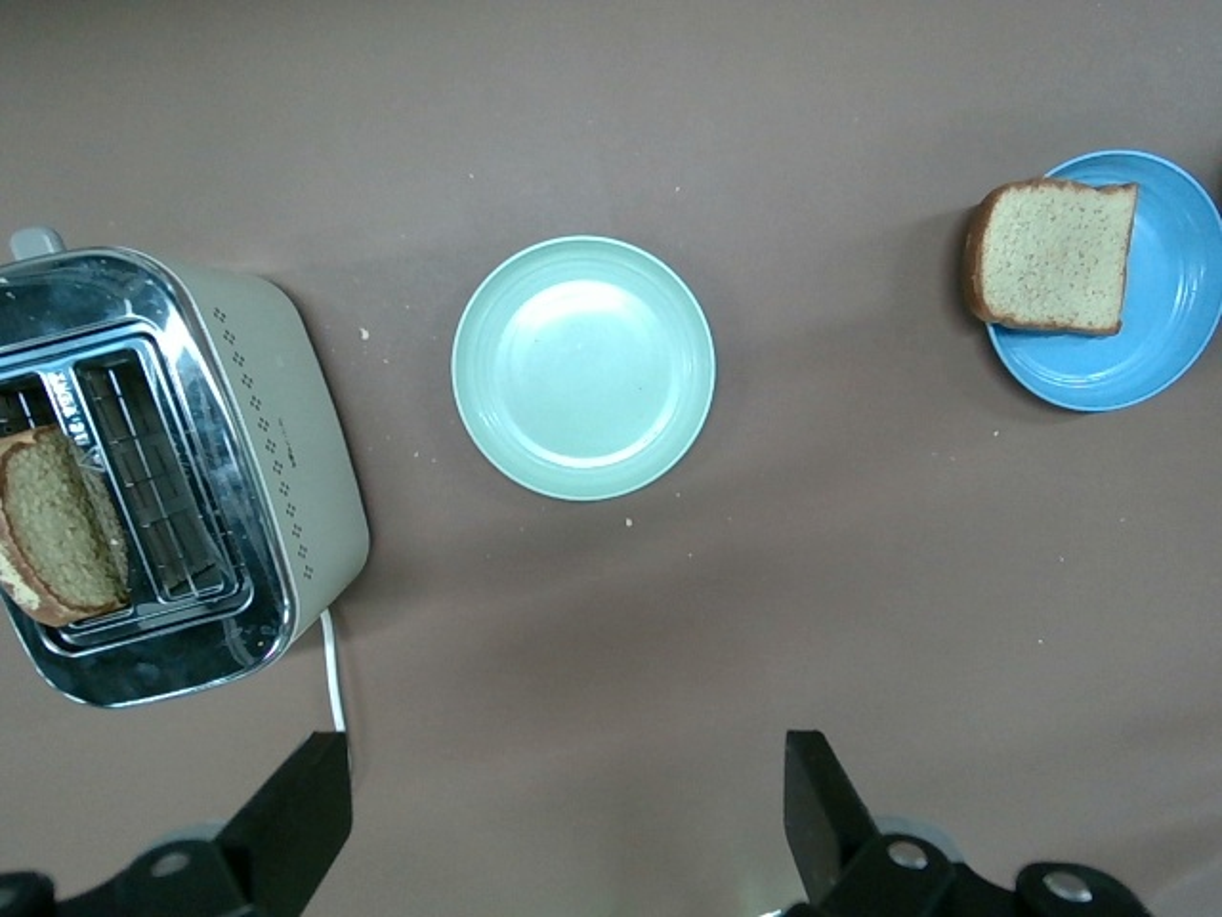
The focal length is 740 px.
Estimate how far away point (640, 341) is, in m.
0.576
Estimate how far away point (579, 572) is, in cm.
61.1
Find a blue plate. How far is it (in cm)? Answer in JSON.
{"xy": [1173, 295], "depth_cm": 59.1}
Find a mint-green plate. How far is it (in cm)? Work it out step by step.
Location: (583, 367)
Opposite edges: (584, 237), (584, 499)
Apparent size = 499 - 237 = 262 px
Real size ≈ 19.9 cm
Distance = focal length · real size / apparent size = 740 · 19.9 / 262 = 56.2 cm
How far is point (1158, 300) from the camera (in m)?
0.592
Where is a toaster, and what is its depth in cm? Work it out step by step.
Location: (180, 373)
Opposite edges: (179, 264), (189, 692)
Apparent size = √((189 - 179)² + (692 - 264)²) = 428 px
Real size ≈ 24.1 cm
Distance = focal length · real size / apparent size = 740 · 24.1 / 428 = 41.7 cm
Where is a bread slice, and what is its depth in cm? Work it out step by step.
Location: (1045, 256)
Opposite edges: (1042, 330), (1055, 180)
Apparent size = √((1055 - 1042)² + (330 - 180)²) = 151 px
Real size ≈ 10.9 cm
Distance = focal length · real size / apparent size = 740 · 10.9 / 151 = 53.4 cm
